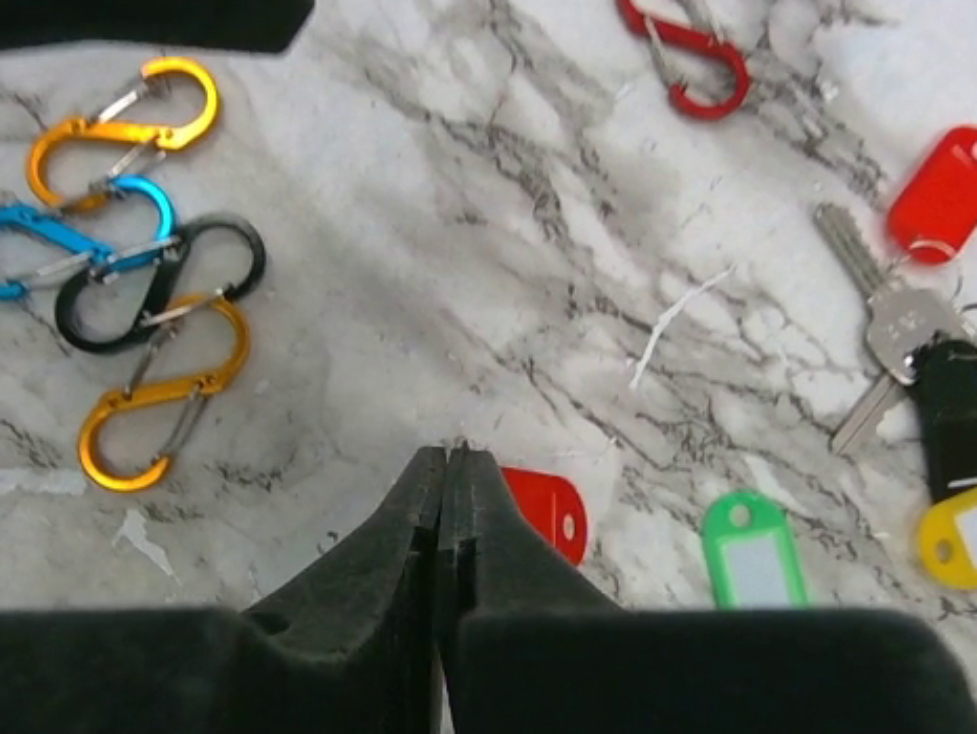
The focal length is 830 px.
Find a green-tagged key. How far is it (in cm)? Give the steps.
Pixel: (747, 535)
Endpoints: (706, 563), (792, 543)
Apparent size = √((792 − 706)² + (563 − 543)²) = 88 px
Physical size ≈ 2.3 cm
Depth = focal length × physical size ÷ apparent size = 830 × 2.3 ÷ 88 = 21.7 cm
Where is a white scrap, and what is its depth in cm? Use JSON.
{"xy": [663, 321], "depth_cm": 21.4}
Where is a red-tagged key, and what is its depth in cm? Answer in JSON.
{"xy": [957, 185], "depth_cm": 22.5}
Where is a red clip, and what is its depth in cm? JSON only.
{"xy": [655, 28], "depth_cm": 22.3}
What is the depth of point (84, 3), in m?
0.100
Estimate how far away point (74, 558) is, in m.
0.189
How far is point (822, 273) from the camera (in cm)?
22.1
